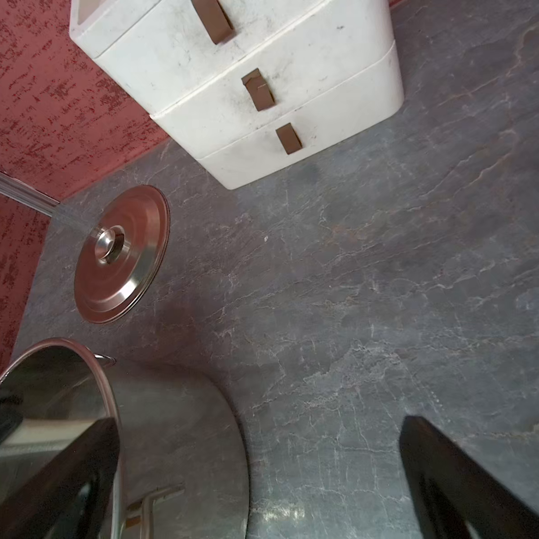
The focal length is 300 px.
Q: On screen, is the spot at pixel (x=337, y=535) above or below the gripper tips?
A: The spot at pixel (x=337, y=535) appears below the gripper tips in the picture.
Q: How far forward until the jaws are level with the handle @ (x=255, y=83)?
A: That'd be 298 millimeters.
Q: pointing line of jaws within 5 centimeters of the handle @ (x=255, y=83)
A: No.
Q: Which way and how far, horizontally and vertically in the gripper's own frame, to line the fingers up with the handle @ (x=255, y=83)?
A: Go 2 millimeters to the left and 104 millimeters up.
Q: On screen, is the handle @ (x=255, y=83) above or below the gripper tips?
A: In the picture, the handle @ (x=255, y=83) is above the gripper tips.
